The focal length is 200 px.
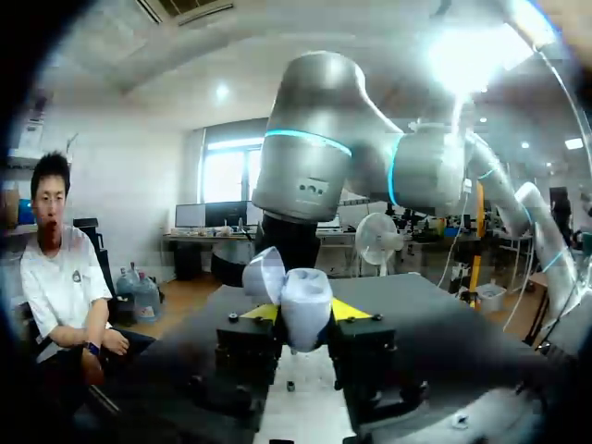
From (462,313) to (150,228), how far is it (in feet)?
9.939

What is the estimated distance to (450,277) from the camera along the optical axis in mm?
1313

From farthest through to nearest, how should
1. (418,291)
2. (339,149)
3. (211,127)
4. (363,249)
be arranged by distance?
(211,127), (363,249), (418,291), (339,149)

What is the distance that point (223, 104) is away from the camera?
2.203 m

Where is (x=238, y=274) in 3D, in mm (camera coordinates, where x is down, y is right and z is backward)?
(48, -67, -183)

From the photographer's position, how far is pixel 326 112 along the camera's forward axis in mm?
158

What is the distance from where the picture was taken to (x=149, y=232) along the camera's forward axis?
2.031m

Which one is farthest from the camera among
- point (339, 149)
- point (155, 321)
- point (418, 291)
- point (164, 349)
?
point (155, 321)

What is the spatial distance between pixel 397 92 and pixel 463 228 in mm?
2189

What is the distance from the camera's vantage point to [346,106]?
0.522 ft

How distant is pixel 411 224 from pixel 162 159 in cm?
334.7

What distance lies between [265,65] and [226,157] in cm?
175.4

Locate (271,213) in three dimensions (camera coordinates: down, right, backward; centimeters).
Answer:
(-1.3, -3.3, -19.1)

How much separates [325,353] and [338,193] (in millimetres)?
241

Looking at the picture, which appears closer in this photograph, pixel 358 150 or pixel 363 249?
pixel 358 150

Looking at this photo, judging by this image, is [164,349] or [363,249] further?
[363,249]

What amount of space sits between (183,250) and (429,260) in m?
3.166

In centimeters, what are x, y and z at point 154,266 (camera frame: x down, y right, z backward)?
(56.8, -210.7, -208.1)

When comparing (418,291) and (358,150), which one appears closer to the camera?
(358,150)

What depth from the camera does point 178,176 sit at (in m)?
2.619

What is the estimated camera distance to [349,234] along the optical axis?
89.30 inches

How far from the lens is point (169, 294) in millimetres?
1951

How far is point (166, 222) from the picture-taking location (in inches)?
94.00
